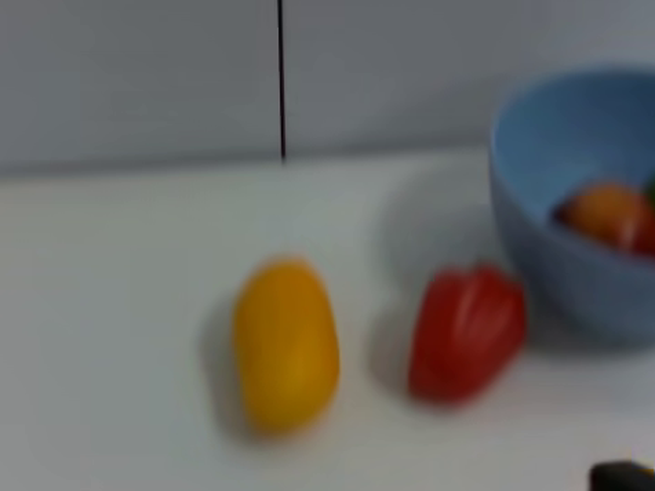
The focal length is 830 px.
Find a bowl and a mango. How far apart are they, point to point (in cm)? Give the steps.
Bowl: pixel (588, 280), depth: about 42.0 cm
Mango: pixel (286, 345), depth: about 42.4 cm
Offset across the image: about 15.4 cm
Depth offset = 42.4 - 42.0 = 0.4 cm
Distance = sqrt(offset across the image^2 + depth offset^2) = sqrt(15.4^2 + 0.4^2) = 15.4 cm
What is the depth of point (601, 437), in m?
0.45
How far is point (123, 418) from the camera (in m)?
0.46
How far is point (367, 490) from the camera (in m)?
0.43
